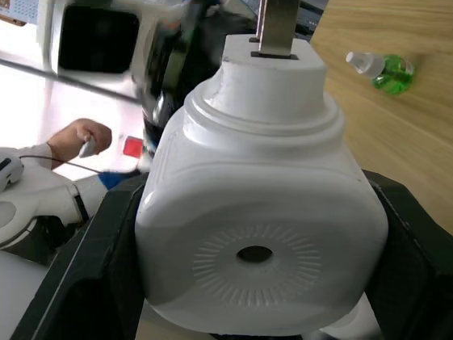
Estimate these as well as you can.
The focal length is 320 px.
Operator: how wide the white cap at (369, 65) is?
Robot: 1.0 inches
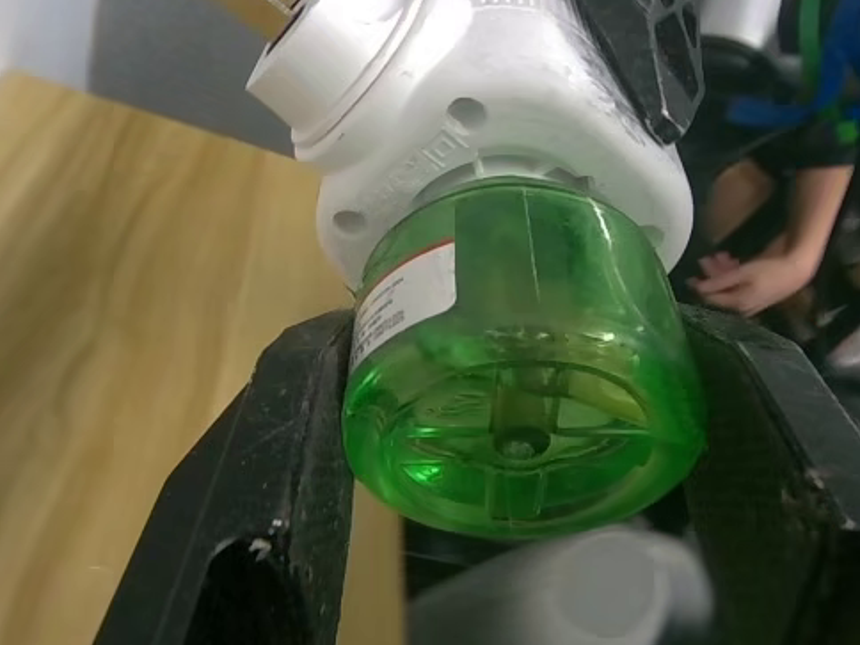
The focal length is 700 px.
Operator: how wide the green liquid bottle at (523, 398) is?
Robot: 1.5 inches
